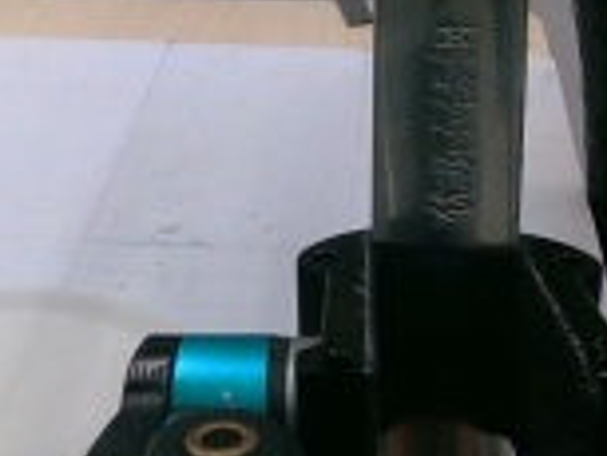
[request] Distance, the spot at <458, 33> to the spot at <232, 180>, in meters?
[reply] 0.365 meters
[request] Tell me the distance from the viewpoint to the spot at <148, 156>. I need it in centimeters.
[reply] 47.8 centimeters
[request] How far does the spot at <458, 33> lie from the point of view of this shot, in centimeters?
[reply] 9.8 centimeters
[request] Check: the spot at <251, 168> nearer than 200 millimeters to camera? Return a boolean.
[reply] false
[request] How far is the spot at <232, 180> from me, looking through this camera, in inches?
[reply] 18.1 inches
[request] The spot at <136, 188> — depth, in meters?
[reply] 0.456 meters
